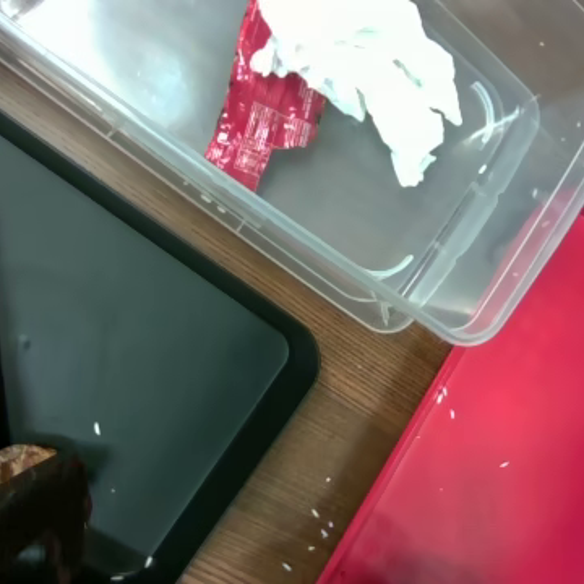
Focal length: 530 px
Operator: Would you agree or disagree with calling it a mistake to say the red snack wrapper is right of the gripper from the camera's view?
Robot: Agree
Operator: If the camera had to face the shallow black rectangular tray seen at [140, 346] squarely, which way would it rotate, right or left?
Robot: Left
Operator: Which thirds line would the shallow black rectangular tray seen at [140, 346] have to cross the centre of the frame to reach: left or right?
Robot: Right
